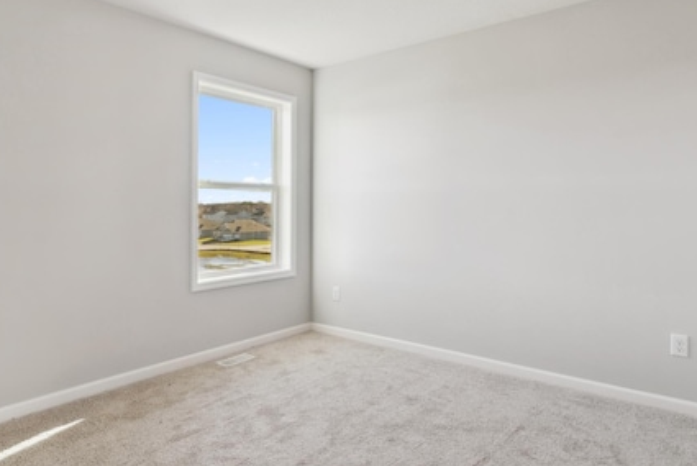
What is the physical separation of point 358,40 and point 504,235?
184 centimetres

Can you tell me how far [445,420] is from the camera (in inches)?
110

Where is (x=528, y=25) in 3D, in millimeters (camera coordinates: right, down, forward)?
(1225, -1423, 3347)

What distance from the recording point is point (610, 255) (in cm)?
313

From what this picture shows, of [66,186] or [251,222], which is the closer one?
[66,186]

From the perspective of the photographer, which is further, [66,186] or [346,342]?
[346,342]

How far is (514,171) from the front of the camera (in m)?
3.47

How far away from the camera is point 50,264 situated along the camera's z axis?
280cm

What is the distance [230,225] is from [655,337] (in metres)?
3.04

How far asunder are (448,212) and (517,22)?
56.0 inches

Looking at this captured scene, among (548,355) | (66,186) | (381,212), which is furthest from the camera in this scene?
(381,212)

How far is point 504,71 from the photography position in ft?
11.4

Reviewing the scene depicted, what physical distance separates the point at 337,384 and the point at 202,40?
2.66 m

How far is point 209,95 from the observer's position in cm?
380

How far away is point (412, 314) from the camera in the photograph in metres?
4.03

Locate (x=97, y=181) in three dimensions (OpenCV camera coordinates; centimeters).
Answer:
(-158, -33, 300)

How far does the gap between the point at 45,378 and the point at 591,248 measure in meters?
3.38

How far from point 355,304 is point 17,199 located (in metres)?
2.70

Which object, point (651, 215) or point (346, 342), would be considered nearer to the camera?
point (651, 215)

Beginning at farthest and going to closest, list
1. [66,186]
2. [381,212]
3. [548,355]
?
[381,212]
[548,355]
[66,186]

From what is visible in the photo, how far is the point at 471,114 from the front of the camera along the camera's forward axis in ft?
11.9

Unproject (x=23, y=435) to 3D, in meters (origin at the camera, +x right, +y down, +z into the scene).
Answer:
(-1.65, 1.02, 2.47)

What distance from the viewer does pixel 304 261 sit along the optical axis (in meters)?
4.57
